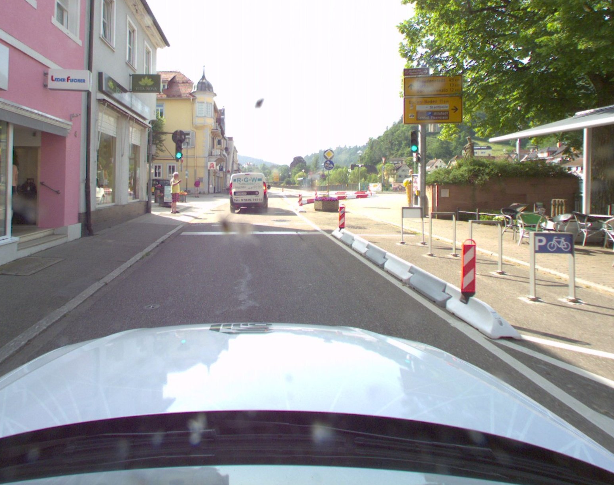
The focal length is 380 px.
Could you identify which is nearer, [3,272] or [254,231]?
[3,272]

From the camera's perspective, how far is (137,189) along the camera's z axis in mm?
14294

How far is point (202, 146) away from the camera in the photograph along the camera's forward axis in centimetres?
3920

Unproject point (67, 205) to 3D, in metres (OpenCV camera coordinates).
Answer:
(-5.50, -0.76, 7.94)

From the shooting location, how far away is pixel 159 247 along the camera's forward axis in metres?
8.47

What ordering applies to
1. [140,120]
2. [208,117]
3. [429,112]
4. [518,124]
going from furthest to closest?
[208,117] > [518,124] > [429,112] > [140,120]

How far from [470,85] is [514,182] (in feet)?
15.4

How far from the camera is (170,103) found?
38.3m

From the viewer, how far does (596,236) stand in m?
11.3

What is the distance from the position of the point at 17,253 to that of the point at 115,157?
6.20m

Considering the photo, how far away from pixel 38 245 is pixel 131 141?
6559 millimetres

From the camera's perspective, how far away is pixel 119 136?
11285 mm

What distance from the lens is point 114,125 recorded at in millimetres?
10986

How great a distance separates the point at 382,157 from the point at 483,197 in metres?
24.7

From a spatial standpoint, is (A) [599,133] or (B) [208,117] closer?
(A) [599,133]

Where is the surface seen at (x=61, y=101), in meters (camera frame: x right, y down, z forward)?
(-5.39, -2.99, 7.25)

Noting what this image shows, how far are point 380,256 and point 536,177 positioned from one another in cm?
1196

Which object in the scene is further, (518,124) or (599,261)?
(518,124)

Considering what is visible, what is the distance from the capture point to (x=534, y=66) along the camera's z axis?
1241 cm

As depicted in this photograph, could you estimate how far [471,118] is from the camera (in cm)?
1770

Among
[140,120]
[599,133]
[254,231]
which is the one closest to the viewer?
[254,231]

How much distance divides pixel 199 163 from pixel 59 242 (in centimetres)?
3358

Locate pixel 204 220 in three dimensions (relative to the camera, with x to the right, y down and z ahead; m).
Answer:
(-4.00, -0.81, 14.39)
